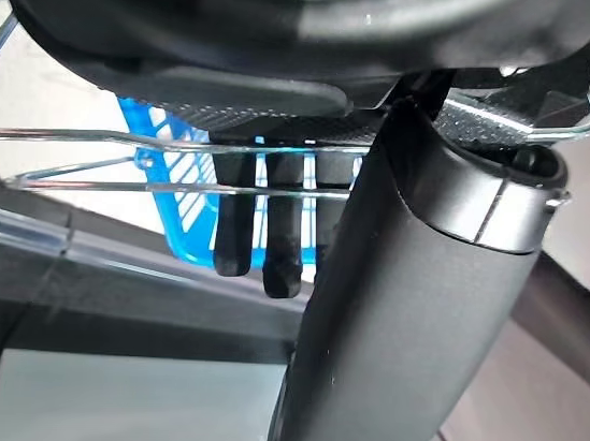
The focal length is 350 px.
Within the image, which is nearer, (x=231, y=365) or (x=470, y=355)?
(x=470, y=355)

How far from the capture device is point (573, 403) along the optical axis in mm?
826

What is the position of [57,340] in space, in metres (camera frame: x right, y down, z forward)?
(-0.507, 0.259, 0.776)

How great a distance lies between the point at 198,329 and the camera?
917mm

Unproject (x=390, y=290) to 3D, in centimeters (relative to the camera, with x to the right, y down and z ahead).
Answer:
(2.1, 1.6, 7.6)

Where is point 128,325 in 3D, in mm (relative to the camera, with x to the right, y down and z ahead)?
(-379, 242, 818)

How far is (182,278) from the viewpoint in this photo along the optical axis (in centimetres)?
76.8

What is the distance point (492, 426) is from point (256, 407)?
672 mm

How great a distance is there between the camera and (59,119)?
61.9 centimetres

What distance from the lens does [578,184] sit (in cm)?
75.5

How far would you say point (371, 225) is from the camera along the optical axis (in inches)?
2.99

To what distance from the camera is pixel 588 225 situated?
28.45 inches

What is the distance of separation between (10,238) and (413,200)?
0.700 meters

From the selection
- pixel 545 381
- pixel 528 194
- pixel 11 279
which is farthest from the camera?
pixel 545 381

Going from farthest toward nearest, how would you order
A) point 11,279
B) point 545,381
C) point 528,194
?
point 545,381, point 11,279, point 528,194

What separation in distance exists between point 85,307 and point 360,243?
807 millimetres

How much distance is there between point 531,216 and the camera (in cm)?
6.7

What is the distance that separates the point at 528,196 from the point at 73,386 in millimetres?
959

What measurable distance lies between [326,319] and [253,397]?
110.3cm

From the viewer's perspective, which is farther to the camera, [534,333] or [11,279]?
[534,333]

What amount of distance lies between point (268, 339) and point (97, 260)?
1.910 ft

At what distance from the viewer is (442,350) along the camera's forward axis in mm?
81

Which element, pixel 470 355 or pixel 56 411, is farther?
pixel 56 411
